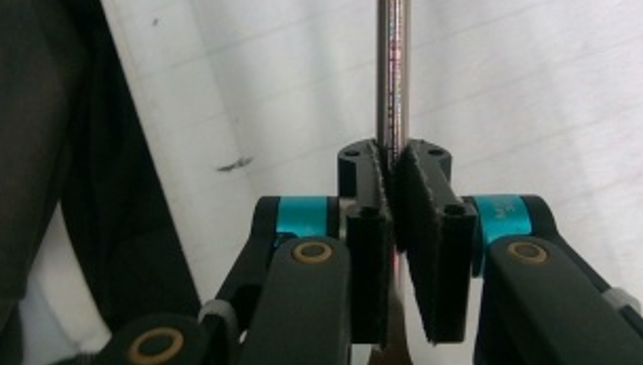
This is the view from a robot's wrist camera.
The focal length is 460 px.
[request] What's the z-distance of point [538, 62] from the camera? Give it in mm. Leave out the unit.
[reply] 136
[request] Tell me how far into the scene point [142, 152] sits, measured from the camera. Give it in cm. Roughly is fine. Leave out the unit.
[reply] 20
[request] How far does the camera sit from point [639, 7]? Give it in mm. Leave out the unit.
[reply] 134
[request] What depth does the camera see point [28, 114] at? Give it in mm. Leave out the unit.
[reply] 200
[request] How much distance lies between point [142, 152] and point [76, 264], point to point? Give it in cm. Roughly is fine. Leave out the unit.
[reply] 7
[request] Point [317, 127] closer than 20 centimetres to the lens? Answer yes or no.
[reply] yes
